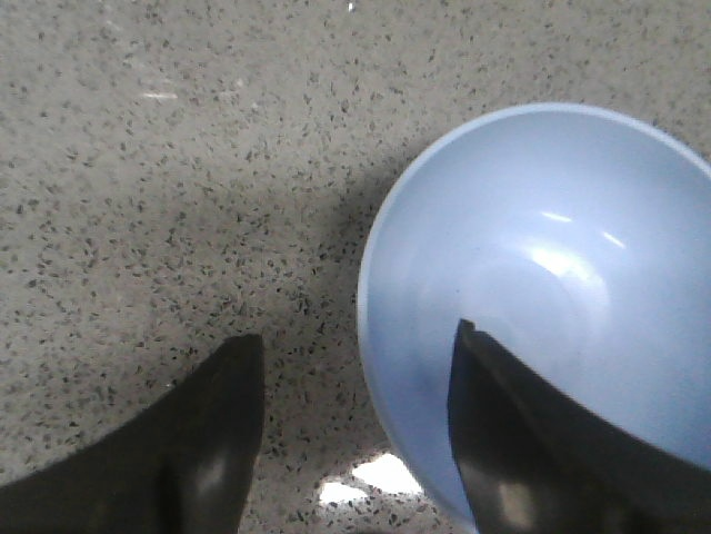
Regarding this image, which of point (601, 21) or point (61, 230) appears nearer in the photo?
point (61, 230)

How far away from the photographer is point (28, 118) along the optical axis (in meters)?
0.207

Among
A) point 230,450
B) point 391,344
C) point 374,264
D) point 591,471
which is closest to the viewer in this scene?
point 591,471

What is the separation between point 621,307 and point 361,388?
4.15 inches

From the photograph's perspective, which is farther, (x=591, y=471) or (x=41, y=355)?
(x=41, y=355)

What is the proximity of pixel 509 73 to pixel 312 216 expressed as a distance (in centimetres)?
10.7

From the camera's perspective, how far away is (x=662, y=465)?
0.068 meters

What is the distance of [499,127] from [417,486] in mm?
128

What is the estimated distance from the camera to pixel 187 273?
201 millimetres

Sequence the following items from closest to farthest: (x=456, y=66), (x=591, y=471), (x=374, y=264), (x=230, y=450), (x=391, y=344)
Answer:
(x=591, y=471) → (x=230, y=450) → (x=374, y=264) → (x=391, y=344) → (x=456, y=66)

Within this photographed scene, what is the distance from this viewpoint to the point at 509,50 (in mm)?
240

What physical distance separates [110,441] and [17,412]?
0.140 metres

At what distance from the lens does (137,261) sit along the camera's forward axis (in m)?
0.200

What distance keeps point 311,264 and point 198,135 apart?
0.221ft

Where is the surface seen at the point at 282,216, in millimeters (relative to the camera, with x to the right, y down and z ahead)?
(-29, -10, 210)

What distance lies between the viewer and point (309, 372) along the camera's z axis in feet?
0.653

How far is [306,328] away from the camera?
0.663ft

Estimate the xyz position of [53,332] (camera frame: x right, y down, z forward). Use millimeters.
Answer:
(-105, 31, 191)

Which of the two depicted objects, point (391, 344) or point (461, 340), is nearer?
point (461, 340)

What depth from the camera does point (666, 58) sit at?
249mm

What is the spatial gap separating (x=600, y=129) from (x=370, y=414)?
4.95 inches

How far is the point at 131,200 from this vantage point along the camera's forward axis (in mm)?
204

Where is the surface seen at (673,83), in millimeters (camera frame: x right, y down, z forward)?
(142, -71, 246)
